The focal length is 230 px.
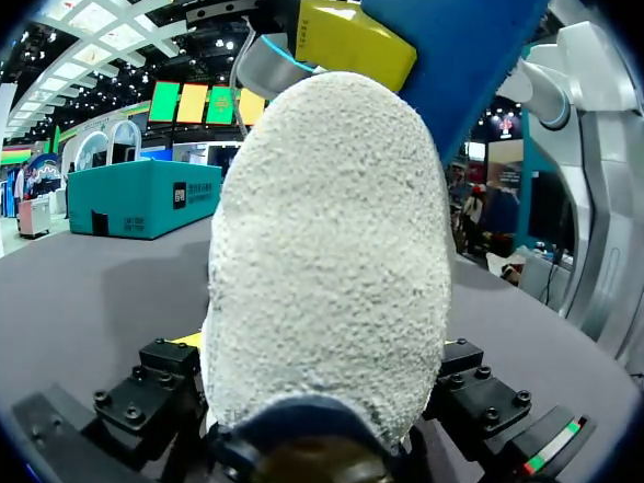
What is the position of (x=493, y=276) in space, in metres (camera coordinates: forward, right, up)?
(0.328, 0.307, -0.061)

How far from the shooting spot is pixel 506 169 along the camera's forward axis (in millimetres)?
3425

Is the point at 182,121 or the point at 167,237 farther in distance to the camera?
the point at 182,121

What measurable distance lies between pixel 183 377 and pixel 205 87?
21.570ft

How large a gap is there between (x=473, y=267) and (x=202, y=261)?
0.46 meters

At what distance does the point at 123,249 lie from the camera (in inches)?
10.65

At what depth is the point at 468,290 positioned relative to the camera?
261 millimetres

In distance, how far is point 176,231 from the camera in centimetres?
40.5

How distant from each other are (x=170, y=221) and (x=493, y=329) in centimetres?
52.6

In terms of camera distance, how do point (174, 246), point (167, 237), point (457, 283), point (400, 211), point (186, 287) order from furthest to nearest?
point (167, 237) > point (174, 246) > point (457, 283) > point (186, 287) > point (400, 211)

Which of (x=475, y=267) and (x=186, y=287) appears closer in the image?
(x=186, y=287)

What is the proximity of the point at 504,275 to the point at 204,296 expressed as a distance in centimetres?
223.5

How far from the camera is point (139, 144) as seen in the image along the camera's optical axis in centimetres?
400.2

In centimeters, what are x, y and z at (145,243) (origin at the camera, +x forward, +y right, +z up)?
(30.9, -29.8, -0.2)

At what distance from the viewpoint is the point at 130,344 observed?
106 millimetres

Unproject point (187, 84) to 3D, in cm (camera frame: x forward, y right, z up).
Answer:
(414.7, -338.0, 401.5)

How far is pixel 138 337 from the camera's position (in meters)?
0.12

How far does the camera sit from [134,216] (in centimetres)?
31.0

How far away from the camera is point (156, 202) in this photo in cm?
32.7

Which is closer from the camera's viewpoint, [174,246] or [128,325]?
[128,325]

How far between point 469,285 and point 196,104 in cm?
636.8

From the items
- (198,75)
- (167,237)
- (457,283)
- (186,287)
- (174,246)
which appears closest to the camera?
(186,287)

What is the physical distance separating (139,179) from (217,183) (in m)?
0.33
